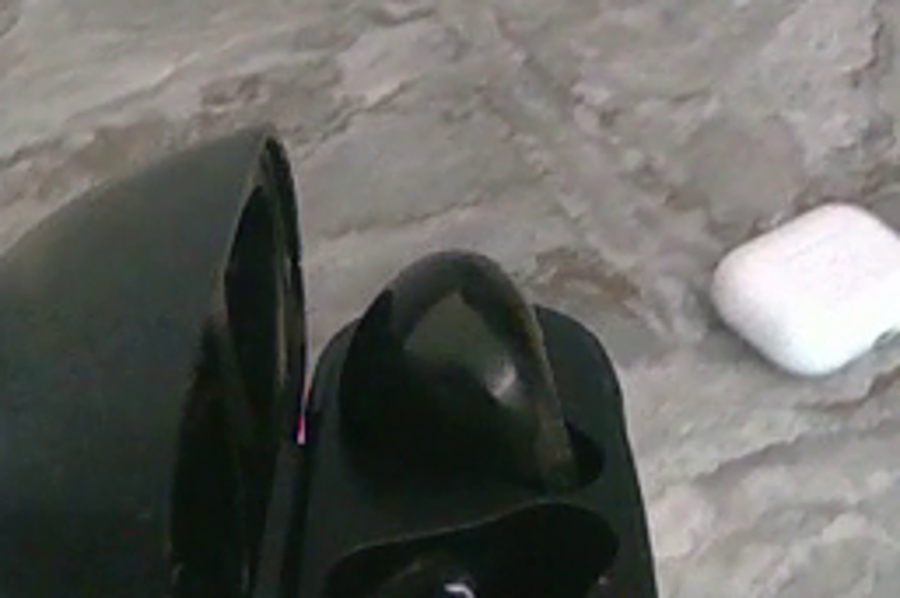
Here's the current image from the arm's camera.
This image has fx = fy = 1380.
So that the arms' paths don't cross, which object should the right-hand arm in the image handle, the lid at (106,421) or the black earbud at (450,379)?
the black earbud
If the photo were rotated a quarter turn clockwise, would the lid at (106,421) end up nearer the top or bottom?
top
